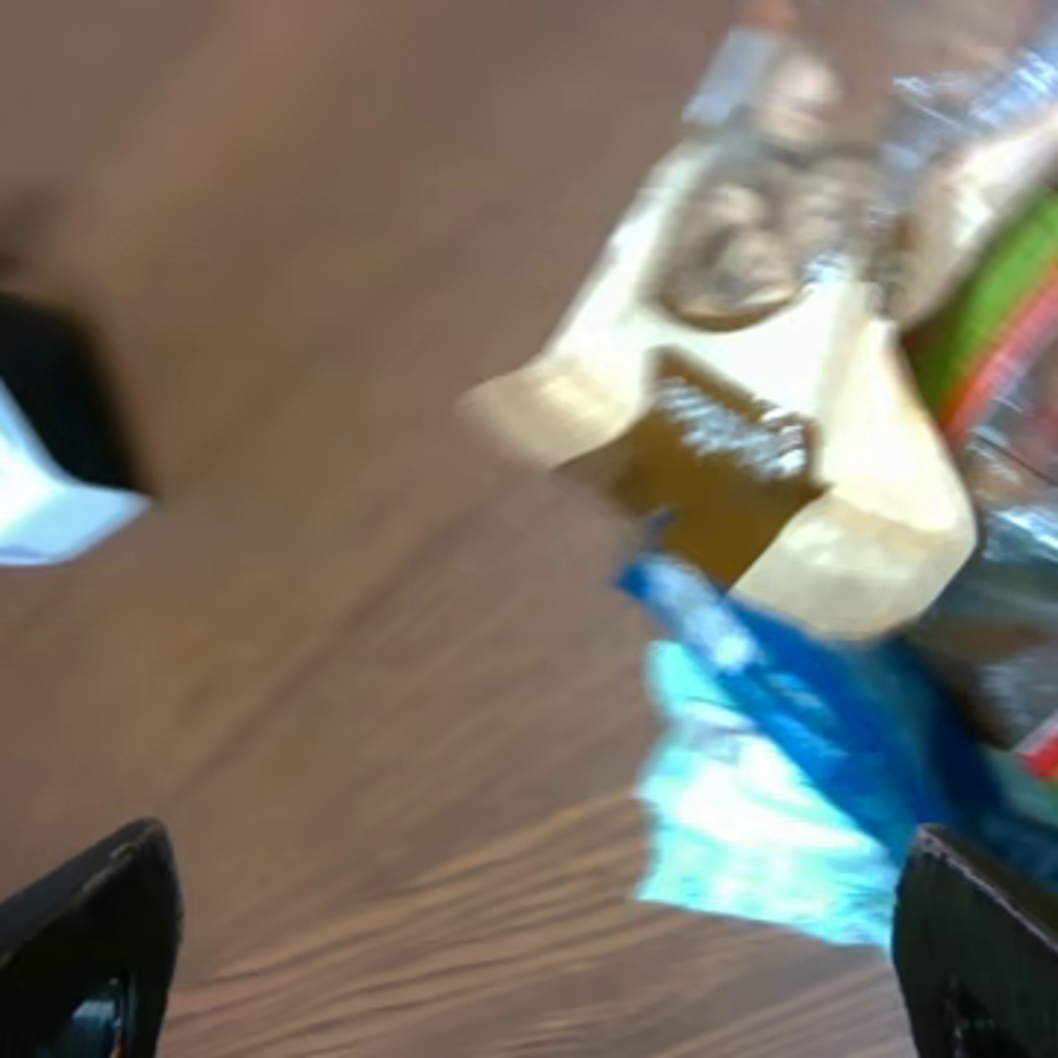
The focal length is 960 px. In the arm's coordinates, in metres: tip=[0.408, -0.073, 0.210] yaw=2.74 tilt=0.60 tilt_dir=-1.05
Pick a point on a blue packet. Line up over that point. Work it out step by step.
Blue packet: pixel (844, 703)
Spot straight below the gripper: (860, 612)
Gap right in the picture ~ -0.001 m
Gap up in the picture ~ -0.022 m
Picture right, in the arm's axes = (cos(yaw), sin(yaw)) = (cos(2.74), sin(2.74)) = (-0.920, 0.391)
Picture up, in the arm's axes = (-sin(yaw), cos(yaw)) = (-0.391, -0.920)
Move = gap right * picture right + gap up * picture up = -0.001 * (-0.920, 0.391) + (-0.022) * (-0.391, -0.920) = (0.010, 0.020) m
Goal = tip + move = (0.408, -0.073) + (0.010, 0.020) = (0.418, -0.053) m
Length of the move = sqrt(0.010**2 + 0.020**2) = 0.022 m
Lined up to begin with (within 0.02 m)? 0.022 >= 0.02, so no
